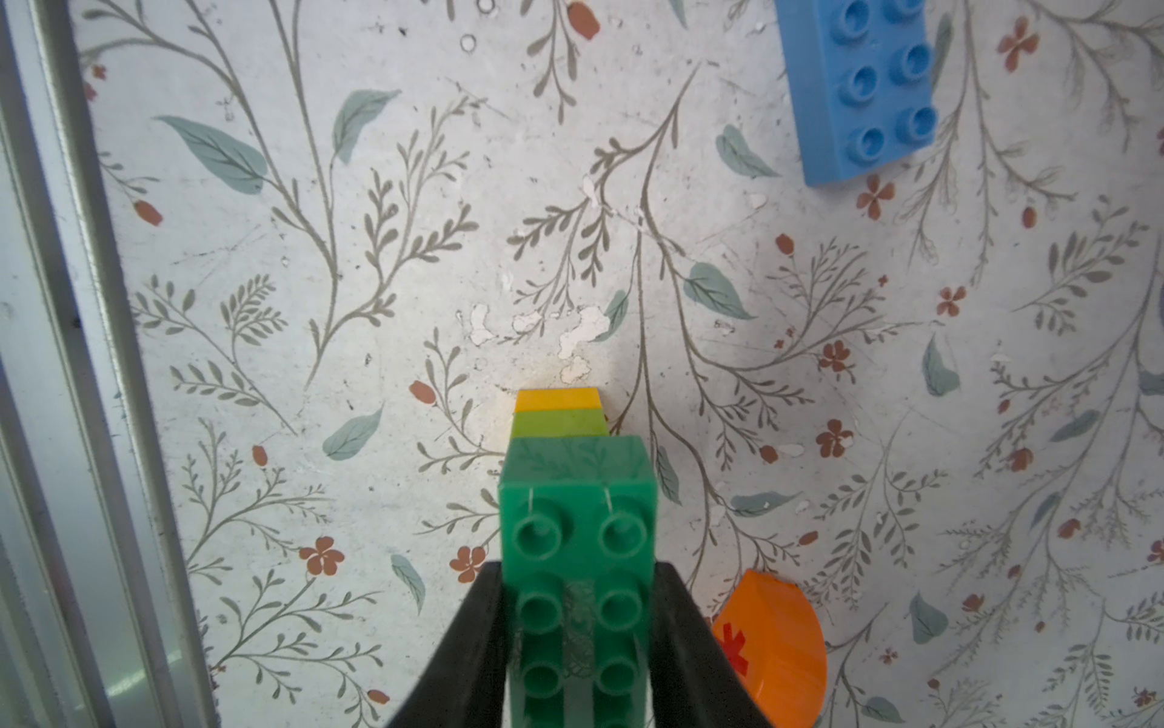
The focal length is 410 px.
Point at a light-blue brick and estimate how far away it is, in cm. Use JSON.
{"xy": [859, 88], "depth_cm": 12.6}
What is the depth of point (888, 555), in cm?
19.9
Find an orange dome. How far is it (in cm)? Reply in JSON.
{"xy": [772, 650], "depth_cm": 17.1}
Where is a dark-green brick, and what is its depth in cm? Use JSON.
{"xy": [579, 498], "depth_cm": 7.8}
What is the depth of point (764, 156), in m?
0.146
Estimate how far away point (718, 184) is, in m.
0.147
